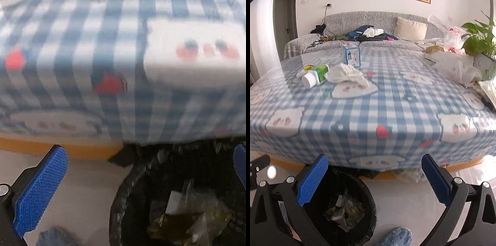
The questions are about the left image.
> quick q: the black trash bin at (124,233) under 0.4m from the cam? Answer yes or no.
Yes.
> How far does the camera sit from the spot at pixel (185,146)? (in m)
Relative to the camera, the spot at pixel (185,146) sits at a depth of 0.310m.
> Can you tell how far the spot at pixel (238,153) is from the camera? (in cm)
The camera sees the spot at pixel (238,153) at a depth of 10.0cm.
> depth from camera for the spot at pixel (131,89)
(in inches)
Measured from the camera, the spot at pixel (131,89) is 6.2in away.
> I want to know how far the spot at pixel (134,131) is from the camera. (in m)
Seen from the camera, the spot at pixel (134,131) lies at a depth of 0.232m.
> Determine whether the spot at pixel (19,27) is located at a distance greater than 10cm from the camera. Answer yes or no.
Yes.
